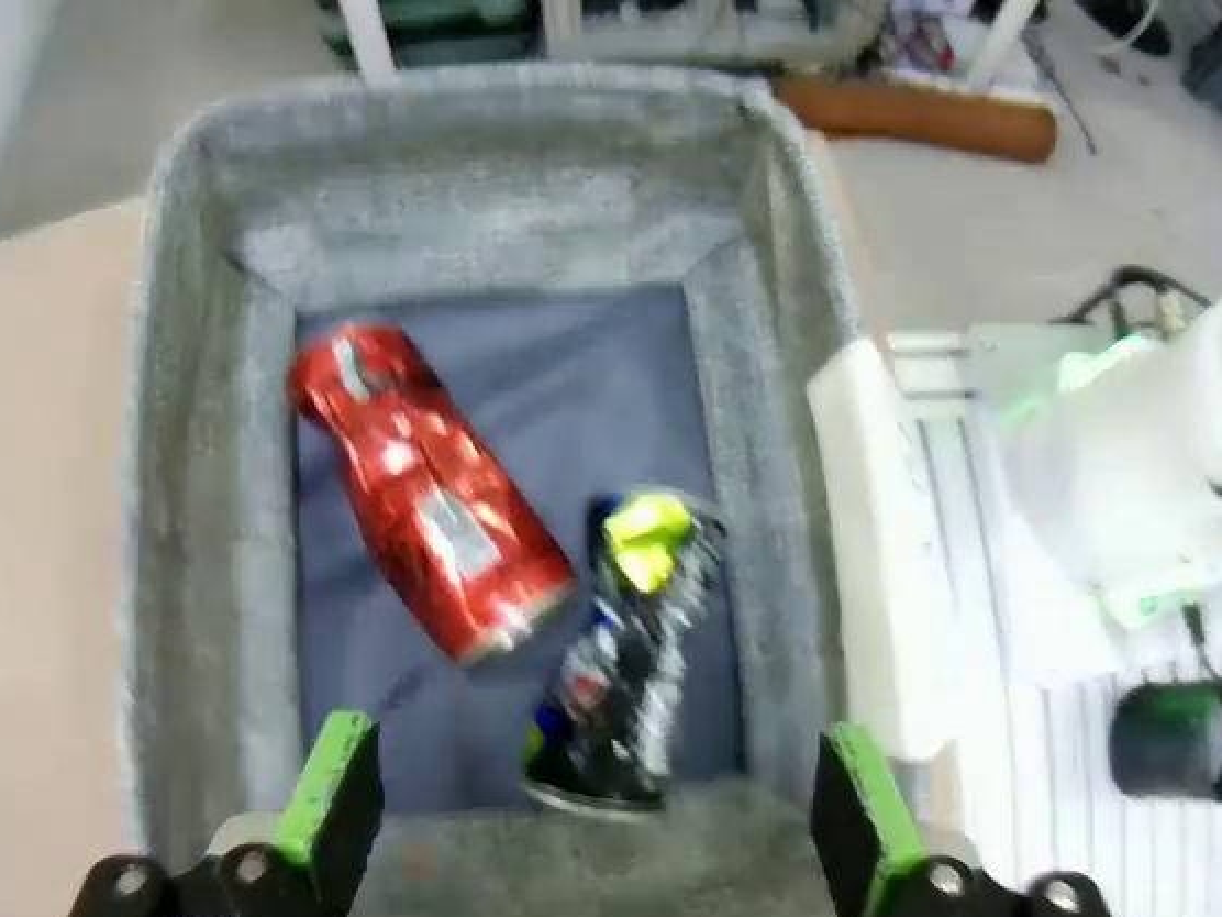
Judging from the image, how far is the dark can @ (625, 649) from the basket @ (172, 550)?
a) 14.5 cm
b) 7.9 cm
a
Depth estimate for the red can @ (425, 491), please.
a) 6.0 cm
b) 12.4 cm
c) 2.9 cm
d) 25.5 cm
d
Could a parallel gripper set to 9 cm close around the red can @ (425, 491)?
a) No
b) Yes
b
